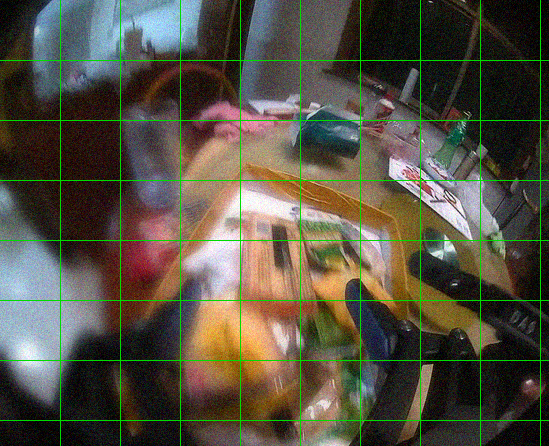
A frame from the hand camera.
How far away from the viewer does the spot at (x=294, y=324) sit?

roughly 151 millimetres

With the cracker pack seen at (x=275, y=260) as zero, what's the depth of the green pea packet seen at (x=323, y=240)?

roughly 34 millimetres

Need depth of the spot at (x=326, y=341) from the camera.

roughly 148 millimetres

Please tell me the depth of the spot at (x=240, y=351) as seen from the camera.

roughly 114 millimetres

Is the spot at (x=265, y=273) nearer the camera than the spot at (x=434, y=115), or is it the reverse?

the spot at (x=265, y=273)

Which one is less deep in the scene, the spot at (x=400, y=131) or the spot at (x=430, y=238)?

the spot at (x=430, y=238)

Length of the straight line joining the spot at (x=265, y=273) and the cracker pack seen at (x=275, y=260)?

roughly 17 millimetres

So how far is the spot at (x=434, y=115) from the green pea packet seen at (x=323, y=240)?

roughly 1651 millimetres

